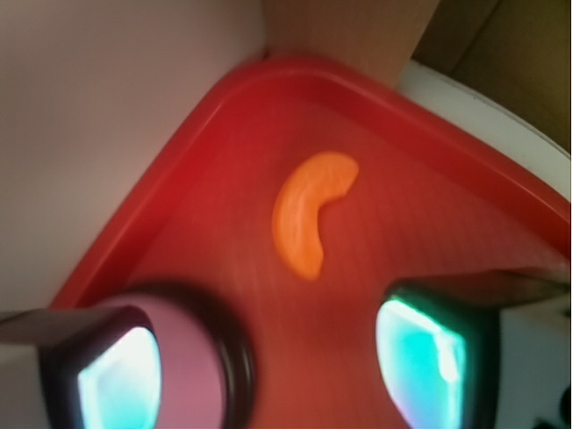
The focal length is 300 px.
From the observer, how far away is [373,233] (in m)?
0.143

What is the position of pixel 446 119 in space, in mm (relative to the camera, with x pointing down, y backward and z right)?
(-55, -156, 96)

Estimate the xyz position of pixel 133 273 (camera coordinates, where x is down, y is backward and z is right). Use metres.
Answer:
(0.027, -0.144, -0.069)

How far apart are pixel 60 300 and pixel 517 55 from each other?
0.271 meters

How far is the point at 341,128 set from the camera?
156 millimetres

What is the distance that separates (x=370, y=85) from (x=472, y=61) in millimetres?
78

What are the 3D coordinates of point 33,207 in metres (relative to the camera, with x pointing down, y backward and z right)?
(-0.004, -0.108, -0.092)

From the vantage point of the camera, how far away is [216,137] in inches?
6.08

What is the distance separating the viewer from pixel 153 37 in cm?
10.9

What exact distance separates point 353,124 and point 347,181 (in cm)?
3.5

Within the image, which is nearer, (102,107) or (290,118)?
(102,107)

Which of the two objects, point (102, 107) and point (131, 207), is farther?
point (131, 207)

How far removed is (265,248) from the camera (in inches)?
5.65

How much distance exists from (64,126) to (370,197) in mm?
134

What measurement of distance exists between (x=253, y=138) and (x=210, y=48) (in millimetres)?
47

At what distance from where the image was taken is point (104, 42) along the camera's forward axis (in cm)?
9.5

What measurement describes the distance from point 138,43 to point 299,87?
0.270ft

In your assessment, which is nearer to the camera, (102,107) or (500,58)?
(102,107)

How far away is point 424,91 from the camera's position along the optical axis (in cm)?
16.1

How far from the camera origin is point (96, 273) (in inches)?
5.28

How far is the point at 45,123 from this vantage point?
95 millimetres
